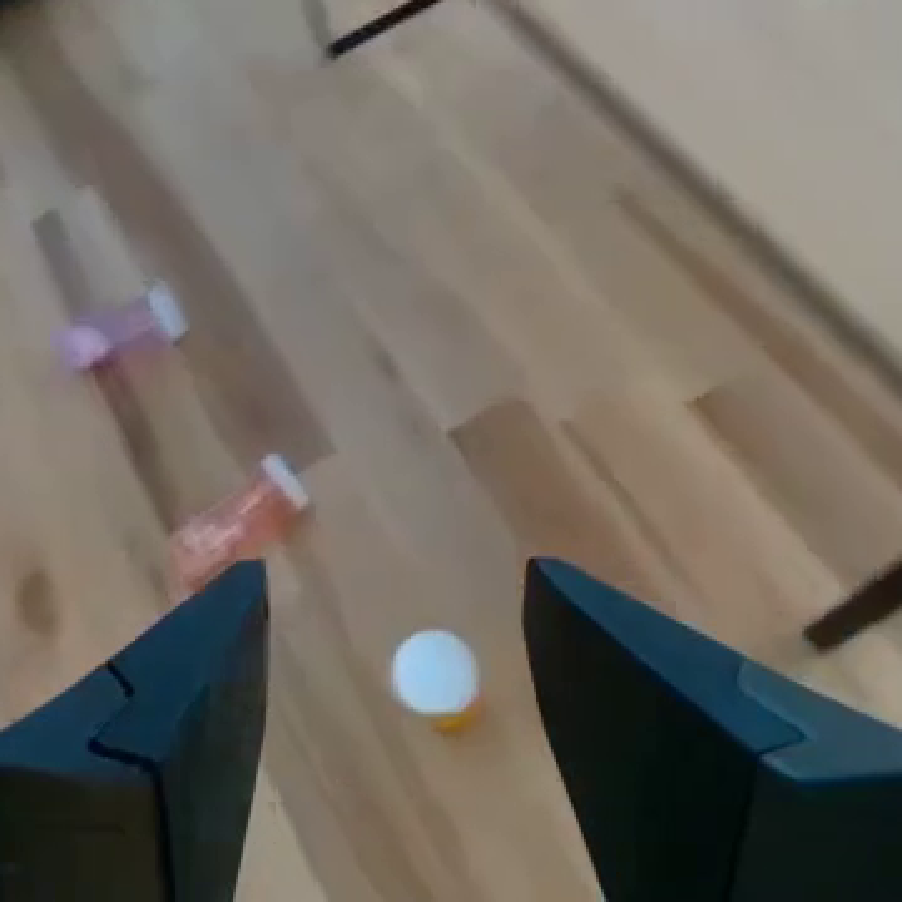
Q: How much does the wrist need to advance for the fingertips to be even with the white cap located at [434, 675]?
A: 11.8 cm
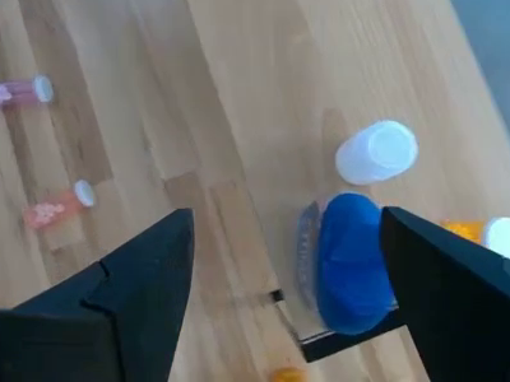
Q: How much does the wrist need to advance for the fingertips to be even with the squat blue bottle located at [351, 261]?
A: 6.8 cm
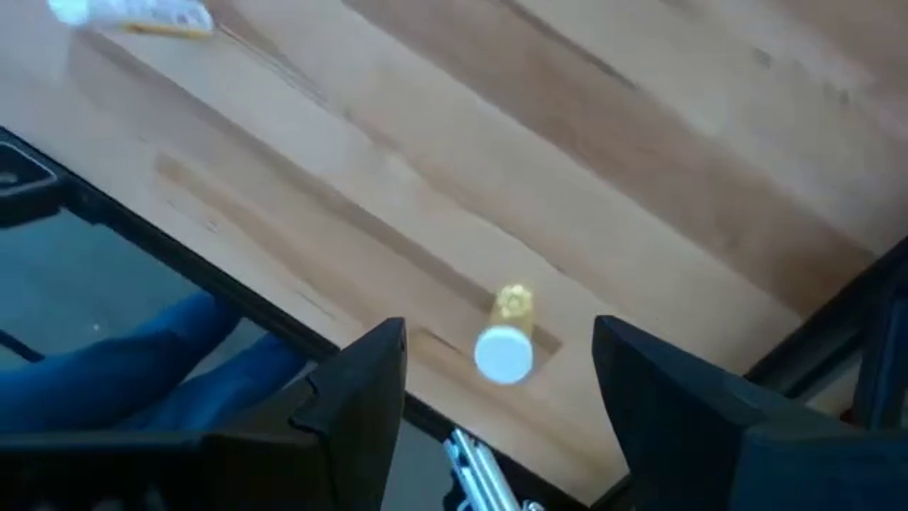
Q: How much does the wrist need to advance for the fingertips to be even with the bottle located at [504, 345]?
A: 9.0 cm
